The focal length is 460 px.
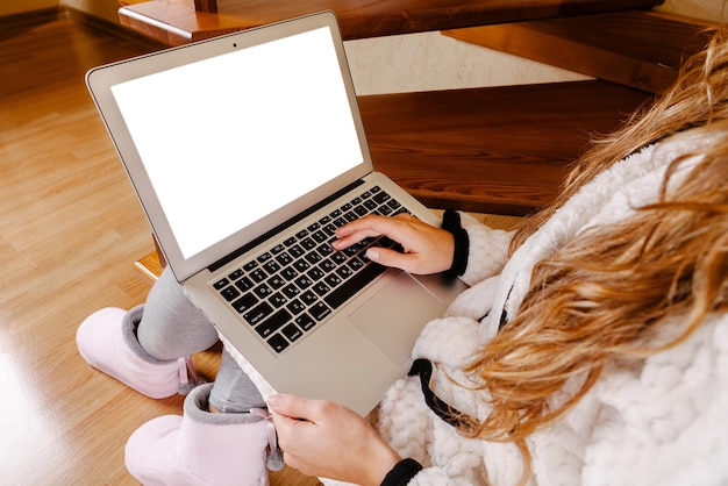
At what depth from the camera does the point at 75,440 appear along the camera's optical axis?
36.3 inches

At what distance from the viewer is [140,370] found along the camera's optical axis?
0.90 m

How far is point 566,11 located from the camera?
75cm

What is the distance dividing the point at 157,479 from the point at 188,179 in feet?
1.91

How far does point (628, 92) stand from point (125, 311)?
127cm

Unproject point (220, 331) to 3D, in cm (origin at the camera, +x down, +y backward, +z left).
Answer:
(10, -52, 16)

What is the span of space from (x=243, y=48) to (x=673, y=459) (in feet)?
1.85

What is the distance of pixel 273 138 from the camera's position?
2.02ft

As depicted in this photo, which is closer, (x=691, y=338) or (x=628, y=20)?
(x=691, y=338)

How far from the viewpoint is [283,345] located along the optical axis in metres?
0.53

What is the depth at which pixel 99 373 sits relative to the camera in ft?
3.37

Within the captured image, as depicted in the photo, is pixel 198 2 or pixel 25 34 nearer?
pixel 198 2

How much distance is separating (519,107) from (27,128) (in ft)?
6.09

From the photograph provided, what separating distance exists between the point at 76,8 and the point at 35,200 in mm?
1995

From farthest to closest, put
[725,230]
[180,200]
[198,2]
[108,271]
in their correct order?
1. [108,271]
2. [198,2]
3. [180,200]
4. [725,230]

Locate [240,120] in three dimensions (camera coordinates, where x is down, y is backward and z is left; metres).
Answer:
(-0.15, -0.57, 0.15)

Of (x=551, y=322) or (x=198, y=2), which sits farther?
(x=198, y=2)

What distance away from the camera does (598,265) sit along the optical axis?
13.4 inches

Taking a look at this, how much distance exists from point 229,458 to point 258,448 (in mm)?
47

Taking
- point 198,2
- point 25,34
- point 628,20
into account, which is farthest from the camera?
point 25,34

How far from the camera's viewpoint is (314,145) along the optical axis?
662 millimetres

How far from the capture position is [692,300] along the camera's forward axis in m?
0.30

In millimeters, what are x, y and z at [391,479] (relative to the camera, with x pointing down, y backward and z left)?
(225, -440, -26)
